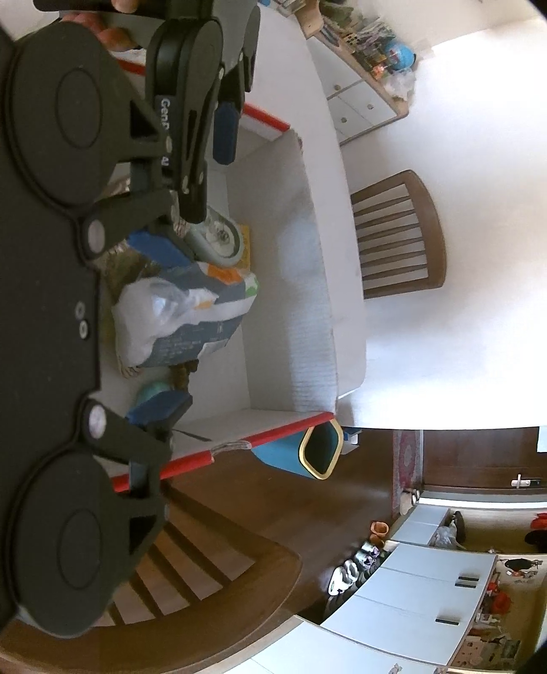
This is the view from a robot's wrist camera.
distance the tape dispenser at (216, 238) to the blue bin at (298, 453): 36.8 inches
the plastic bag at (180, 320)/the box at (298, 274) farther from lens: the box
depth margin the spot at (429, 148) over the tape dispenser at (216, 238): 27.9 inches
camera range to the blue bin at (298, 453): 40.6 inches
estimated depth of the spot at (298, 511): 55.6 inches
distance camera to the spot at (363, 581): 59.6 inches
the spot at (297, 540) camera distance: 54.2 inches
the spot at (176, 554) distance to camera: 35.6 inches
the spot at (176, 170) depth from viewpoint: 5.2 inches
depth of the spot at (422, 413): 42.4 inches
